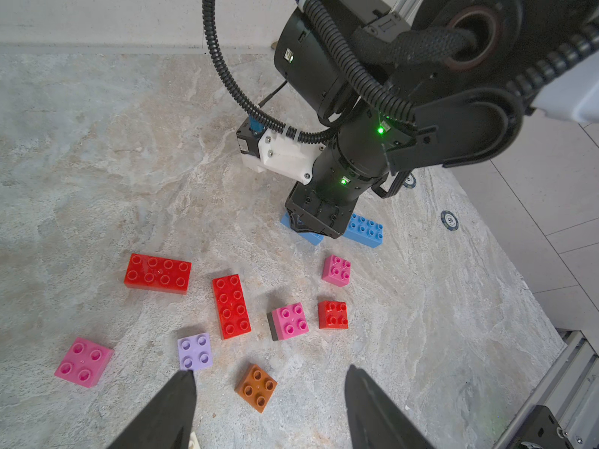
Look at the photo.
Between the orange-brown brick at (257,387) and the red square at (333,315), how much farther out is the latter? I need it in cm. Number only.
7.3
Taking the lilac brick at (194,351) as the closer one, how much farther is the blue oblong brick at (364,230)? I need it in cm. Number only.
15.2
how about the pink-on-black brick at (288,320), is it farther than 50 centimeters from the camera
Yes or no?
no
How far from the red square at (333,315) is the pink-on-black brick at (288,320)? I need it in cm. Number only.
6.4
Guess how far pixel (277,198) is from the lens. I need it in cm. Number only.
36.8
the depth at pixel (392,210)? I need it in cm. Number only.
46.0
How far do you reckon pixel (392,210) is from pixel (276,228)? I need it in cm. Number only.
22.4
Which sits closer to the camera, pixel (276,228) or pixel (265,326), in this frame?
pixel (265,326)
